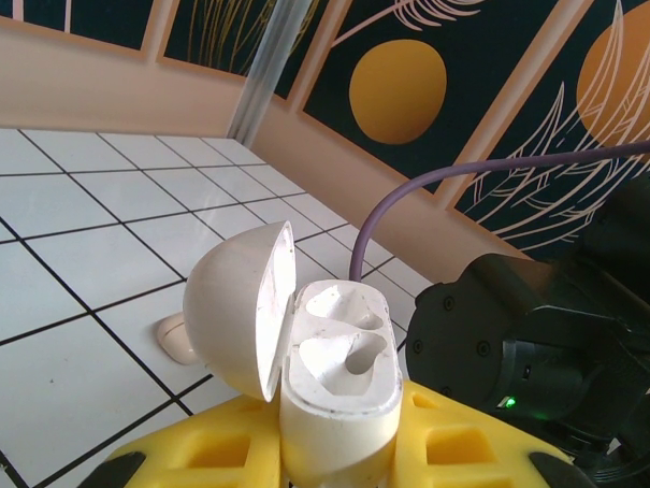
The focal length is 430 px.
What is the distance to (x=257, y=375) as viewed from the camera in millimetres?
68

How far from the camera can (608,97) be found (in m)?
0.614

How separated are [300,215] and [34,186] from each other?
0.364 m

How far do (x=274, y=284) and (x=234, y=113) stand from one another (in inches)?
33.85

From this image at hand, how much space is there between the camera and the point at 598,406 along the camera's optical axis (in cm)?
19.9

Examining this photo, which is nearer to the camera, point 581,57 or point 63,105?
point 63,105

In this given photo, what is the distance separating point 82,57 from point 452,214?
1.989 ft

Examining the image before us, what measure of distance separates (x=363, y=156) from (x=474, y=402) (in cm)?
67.6

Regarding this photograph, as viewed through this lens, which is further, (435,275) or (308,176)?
(308,176)

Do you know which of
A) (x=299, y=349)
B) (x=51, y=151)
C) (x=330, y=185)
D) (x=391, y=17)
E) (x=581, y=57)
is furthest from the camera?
(x=330, y=185)

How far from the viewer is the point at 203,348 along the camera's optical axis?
0.237 ft

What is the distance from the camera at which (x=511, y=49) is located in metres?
0.660

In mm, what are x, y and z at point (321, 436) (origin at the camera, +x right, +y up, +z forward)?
(0, -29, 63)

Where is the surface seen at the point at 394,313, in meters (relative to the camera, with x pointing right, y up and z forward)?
(0.092, -0.091, 0.559)

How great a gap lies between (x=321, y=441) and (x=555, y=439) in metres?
0.198

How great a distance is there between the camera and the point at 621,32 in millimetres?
596

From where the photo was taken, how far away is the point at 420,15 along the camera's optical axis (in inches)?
28.04

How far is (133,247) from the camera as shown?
1.389 feet

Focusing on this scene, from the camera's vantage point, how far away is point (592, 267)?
21.4 cm

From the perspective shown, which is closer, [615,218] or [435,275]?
[615,218]

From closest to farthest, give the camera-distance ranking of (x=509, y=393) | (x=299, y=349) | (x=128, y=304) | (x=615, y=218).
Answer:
(x=299, y=349)
(x=509, y=393)
(x=615, y=218)
(x=128, y=304)

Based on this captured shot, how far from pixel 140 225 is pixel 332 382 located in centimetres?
43.9

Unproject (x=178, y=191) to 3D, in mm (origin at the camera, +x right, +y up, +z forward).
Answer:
(-194, 69, 563)
